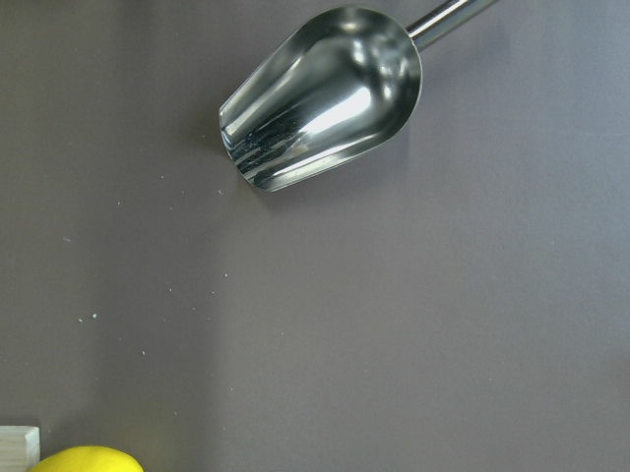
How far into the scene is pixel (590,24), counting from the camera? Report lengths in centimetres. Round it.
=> Pixel (590,24) sits 35cm from the camera.
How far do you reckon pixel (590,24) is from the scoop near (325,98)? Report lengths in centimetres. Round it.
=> Taking depth into account, pixel (590,24) and the scoop near (325,98) are 22cm apart.
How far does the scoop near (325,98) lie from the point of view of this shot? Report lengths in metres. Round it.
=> The scoop near (325,98) has a depth from the camera of 0.32m.
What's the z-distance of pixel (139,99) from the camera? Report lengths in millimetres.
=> The depth of pixel (139,99) is 338mm.
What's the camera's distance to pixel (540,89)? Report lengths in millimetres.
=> From where the picture was taken, pixel (540,89) is about 349mm away.
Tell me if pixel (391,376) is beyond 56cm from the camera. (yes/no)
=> no
